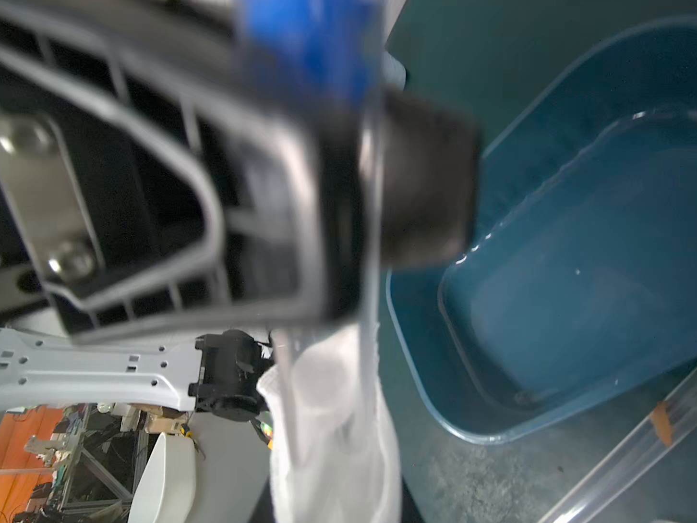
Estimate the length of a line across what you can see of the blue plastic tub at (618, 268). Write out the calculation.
Real size ≈ 17.0 cm
Edge pixels: (544, 92), (672, 367)
Size in the image = √((672 − 544)² + (367 − 92)²) = 303 px
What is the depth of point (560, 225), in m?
0.249
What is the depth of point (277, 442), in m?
0.084
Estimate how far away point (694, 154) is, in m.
0.200
